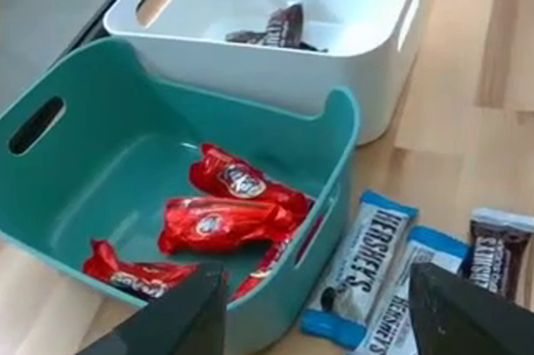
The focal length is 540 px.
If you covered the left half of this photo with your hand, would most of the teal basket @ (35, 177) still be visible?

No.

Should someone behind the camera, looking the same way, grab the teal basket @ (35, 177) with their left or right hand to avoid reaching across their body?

Left.

